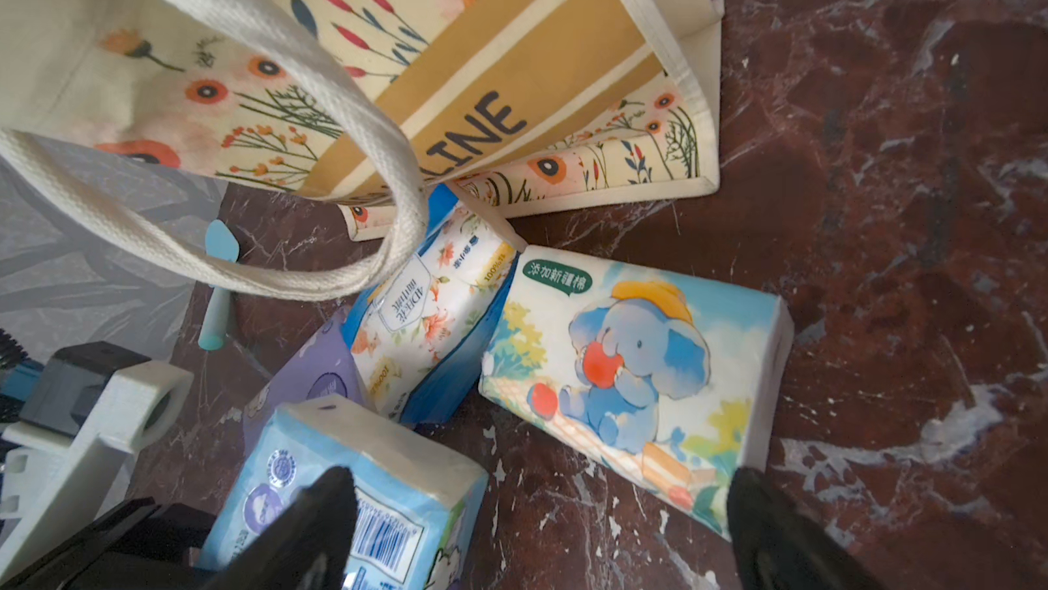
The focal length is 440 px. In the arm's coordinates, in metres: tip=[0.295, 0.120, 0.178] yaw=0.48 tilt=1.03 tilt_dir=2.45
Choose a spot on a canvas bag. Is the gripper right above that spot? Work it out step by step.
Canvas bag: at (484, 5)
Where the gripper would land: (688, 474)
Offset right in the picture ≈ -0.028 m
Offset up in the picture ≈ 0.160 m
Picture right, in the arm's axes = (cos(yaw), sin(yaw)) = (cos(0.48), sin(0.48)) = (0.887, 0.462)
Picture up, in the arm's axes = (-sin(yaw), cos(yaw)) = (-0.462, 0.887)
Move = offset right · picture right + offset up · picture up = -0.028 · (0.887, 0.462) + 0.160 · (-0.462, 0.887) = (-0.099, 0.129) m
Goal = tip + move = (0.295, 0.120) + (-0.099, 0.129) = (0.196, 0.249) m
Length of the move = √((-0.099)² + 0.129²) = 0.163 m
Lined up (within 0.02 m)? 0.163 ≥ 0.02, so no
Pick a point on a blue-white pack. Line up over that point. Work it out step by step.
Blue-white pack: at (419, 483)
Where the gripper would land: (688, 474)
Offset right in the picture ≈ -0.104 m
Offset up in the picture ≈ -0.005 m
Picture right, in the arm's axes = (cos(yaw), sin(yaw)) = (cos(0.48), sin(0.48)) = (0.887, 0.462)
Picture up, in the arm's axes = (-sin(yaw), cos(yaw)) = (-0.462, 0.887)
Move = offset right · picture right + offset up · picture up = -0.104 · (0.887, 0.462) + (-0.005) · (-0.462, 0.887) = (-0.090, -0.052) m
Goal = tip + move = (0.295, 0.120) + (-0.090, -0.052) = (0.205, 0.068) m
Length of the move = √((-0.090)² + (-0.052)²) = 0.104 m
Lined up already (within 0.02 m)? 0.104 ≥ 0.02, so no
